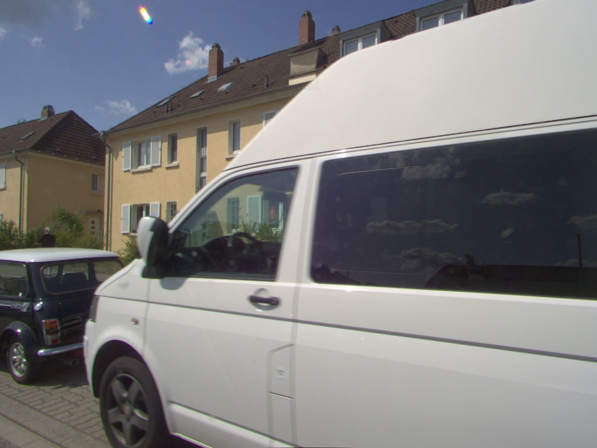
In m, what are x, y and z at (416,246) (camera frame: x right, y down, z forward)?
(0.48, 0.09, 1.47)

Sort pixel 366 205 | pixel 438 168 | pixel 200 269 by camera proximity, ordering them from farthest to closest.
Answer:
pixel 200 269 → pixel 366 205 → pixel 438 168

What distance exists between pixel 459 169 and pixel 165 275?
174cm

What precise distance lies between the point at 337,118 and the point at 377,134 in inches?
11.4

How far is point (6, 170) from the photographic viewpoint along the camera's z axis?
76.7 feet

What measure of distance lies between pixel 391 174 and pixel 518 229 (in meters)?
0.55

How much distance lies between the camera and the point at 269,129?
2110 millimetres

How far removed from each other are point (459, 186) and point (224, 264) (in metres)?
1.75

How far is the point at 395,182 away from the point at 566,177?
0.68 m

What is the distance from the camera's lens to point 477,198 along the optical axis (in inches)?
55.1

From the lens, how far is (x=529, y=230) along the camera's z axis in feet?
4.21

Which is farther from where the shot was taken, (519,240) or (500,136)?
(500,136)

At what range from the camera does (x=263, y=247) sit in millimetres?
2588

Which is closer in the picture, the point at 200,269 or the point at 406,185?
the point at 406,185

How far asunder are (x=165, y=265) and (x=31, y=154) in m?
25.3

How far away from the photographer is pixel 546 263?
2.62 m

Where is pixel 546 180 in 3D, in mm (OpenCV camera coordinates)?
(908, -154, 1320)

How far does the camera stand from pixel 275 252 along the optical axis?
1.85 meters

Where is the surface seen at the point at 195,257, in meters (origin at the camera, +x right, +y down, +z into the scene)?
(-0.63, 0.20, 2.28)

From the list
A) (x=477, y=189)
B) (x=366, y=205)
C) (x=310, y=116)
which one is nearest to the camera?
(x=477, y=189)

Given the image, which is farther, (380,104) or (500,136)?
(380,104)

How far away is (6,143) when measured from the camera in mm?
25912

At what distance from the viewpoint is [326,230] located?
5.47 feet
